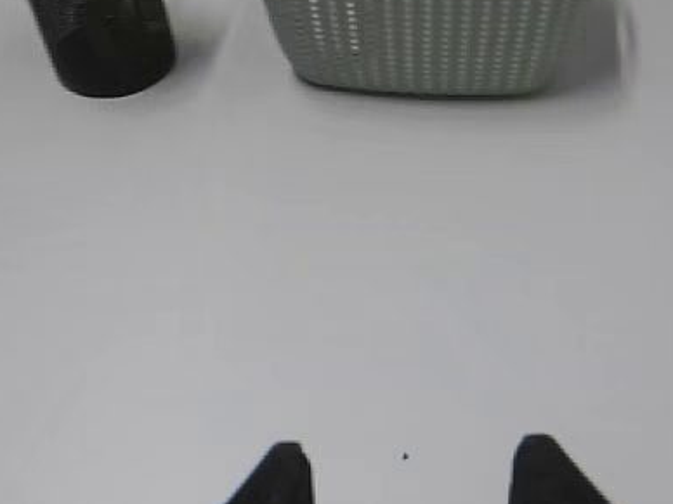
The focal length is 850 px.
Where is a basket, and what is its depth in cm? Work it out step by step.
Location: (398, 19)
Opposite edges: (271, 20), (576, 20)
Size in the image = 576 - 271 = 305 px
Physical size ≈ 17.3 cm
Depth = focal length * physical size / size in the image = 850 * 17.3 / 305 = 48.2 cm
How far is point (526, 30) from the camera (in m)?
0.470
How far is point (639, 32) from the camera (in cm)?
54.9
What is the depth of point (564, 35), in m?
0.481
